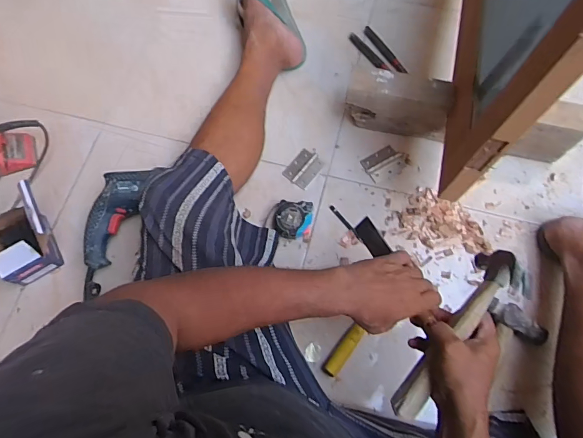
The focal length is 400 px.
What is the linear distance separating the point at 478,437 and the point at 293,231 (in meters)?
0.424

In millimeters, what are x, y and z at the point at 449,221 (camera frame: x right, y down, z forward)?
(304, 4, 768)

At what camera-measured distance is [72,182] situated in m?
0.820

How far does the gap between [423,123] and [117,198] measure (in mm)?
598

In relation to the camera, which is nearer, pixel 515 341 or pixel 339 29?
pixel 515 341

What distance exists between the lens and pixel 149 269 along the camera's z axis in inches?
23.43

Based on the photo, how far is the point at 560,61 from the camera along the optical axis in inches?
15.92

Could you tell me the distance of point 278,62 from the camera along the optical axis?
836 millimetres

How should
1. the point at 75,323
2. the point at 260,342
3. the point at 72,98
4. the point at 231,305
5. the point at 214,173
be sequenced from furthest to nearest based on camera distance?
the point at 72,98 → the point at 214,173 → the point at 260,342 → the point at 231,305 → the point at 75,323

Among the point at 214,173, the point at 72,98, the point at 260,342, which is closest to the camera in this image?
the point at 260,342

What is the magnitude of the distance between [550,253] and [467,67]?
0.375 m

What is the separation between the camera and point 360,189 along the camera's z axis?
80.1 centimetres

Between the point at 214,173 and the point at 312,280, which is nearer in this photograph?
the point at 312,280

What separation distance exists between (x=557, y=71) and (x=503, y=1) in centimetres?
47.7

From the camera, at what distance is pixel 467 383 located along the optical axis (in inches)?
18.25

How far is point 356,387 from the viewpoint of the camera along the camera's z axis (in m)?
0.677

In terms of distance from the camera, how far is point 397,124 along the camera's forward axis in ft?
2.627

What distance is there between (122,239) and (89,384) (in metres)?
0.573

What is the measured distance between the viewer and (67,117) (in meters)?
0.859

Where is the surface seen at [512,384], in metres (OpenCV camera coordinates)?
(0.374, 0.280, 0.678)

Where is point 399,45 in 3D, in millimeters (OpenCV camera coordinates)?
(244, -391, 904)

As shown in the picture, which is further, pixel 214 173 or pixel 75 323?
pixel 214 173

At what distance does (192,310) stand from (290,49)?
63.5 cm
